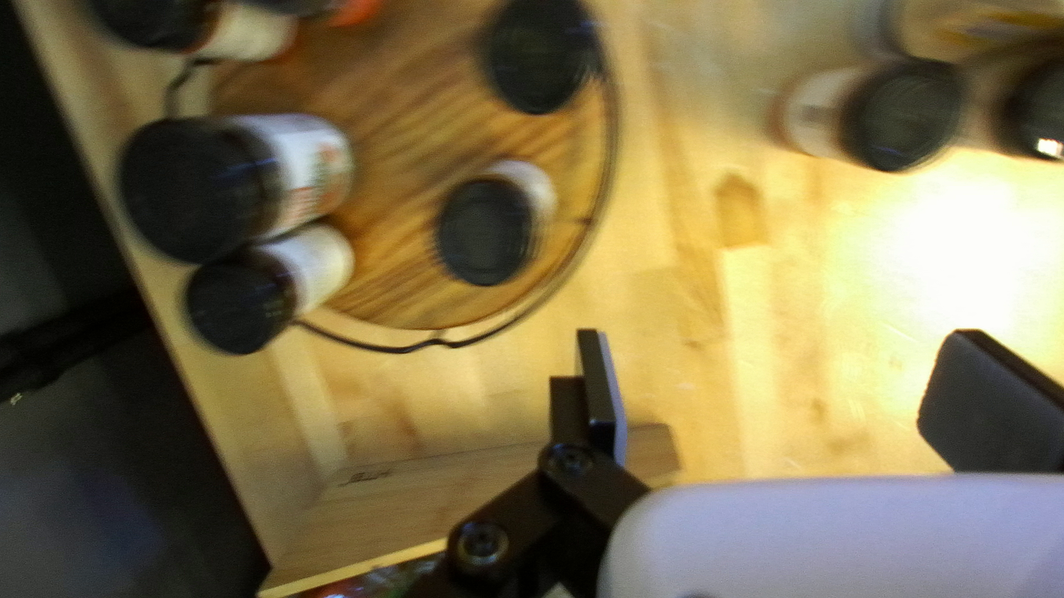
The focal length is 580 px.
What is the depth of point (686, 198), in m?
0.353
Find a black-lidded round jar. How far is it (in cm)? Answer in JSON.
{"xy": [870, 113], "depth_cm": 23.5}
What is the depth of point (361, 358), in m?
0.407
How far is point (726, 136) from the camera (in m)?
0.340
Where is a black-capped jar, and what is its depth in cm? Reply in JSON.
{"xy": [234, 177], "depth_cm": 21.5}
